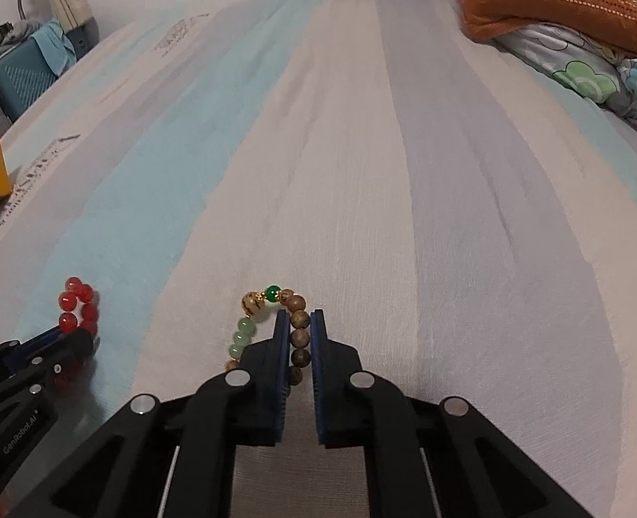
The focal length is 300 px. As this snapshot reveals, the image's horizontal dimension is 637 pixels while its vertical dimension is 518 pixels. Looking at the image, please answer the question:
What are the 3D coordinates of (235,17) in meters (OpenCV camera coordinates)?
(-0.210, -0.630, 0.586)

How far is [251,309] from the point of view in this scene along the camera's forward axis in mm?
156

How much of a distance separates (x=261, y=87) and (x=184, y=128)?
0.380ft

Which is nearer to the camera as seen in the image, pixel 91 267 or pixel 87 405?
pixel 87 405

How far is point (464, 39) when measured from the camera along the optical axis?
45.2cm

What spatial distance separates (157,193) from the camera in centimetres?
23.4

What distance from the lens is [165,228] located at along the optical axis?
0.208 metres

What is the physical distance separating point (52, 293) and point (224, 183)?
0.177m

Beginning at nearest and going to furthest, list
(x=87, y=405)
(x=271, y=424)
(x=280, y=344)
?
1. (x=271, y=424)
2. (x=280, y=344)
3. (x=87, y=405)

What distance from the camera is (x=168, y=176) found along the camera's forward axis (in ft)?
0.808

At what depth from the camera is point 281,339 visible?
0.323 ft

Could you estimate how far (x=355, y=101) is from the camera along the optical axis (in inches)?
11.91

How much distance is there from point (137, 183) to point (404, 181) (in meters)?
0.238

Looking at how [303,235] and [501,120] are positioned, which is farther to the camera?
[501,120]

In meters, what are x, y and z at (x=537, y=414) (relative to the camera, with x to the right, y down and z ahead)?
(0.120, 0.085, 0.117)

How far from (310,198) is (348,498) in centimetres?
18.7

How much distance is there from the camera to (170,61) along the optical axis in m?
0.479

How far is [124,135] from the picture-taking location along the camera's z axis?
1.026 feet

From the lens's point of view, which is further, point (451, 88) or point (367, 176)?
point (451, 88)

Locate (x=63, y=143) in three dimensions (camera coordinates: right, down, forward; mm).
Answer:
(-423, -189, 346)

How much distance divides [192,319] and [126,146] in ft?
0.868

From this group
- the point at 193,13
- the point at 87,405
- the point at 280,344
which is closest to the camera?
the point at 280,344

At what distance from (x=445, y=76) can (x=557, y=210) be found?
26.1cm
